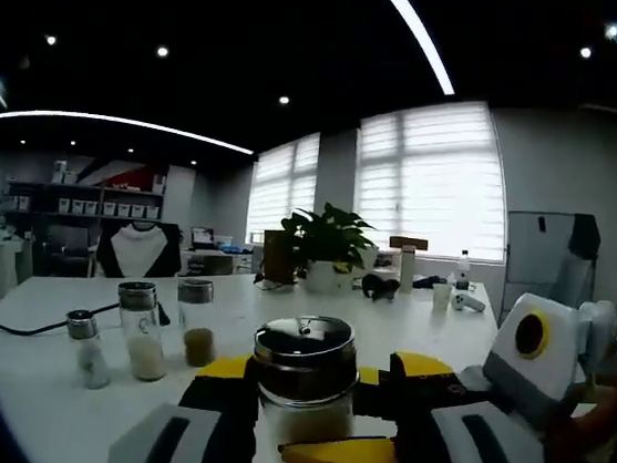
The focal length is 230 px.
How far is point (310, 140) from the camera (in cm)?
330.0
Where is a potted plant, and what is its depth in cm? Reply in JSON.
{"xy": [330, 239], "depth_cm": 91.8}
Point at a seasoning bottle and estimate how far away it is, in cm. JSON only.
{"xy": [137, 295], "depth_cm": 20.0}
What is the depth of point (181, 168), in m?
4.193
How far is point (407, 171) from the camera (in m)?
2.382
